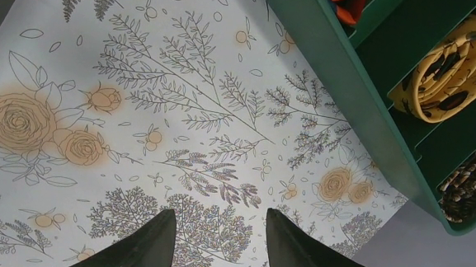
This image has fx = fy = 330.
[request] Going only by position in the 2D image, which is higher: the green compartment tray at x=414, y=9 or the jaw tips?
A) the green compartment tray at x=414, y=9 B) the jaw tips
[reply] A
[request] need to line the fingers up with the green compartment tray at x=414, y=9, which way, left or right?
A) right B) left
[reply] A
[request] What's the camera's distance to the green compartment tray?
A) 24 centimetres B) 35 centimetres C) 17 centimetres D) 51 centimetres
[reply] A
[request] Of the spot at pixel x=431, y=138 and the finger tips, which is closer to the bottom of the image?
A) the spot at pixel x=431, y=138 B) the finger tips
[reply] B
